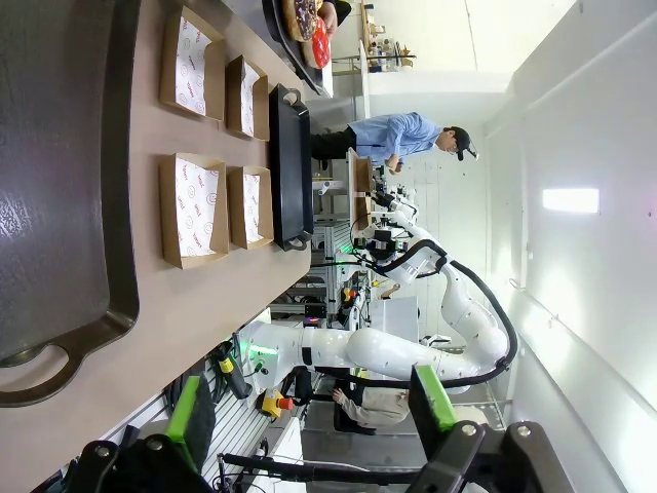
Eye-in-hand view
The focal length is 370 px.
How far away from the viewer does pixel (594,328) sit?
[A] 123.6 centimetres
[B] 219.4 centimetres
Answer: B
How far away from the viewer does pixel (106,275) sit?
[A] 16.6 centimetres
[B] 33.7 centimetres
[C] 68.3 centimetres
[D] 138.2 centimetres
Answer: B
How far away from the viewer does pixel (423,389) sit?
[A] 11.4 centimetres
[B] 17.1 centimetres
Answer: A
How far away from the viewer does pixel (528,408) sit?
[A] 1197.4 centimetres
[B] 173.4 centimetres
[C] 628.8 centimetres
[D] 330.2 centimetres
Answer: D
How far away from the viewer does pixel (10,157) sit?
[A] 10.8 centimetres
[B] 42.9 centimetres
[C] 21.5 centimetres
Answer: C
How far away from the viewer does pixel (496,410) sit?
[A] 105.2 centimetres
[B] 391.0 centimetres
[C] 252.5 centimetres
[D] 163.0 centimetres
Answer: B
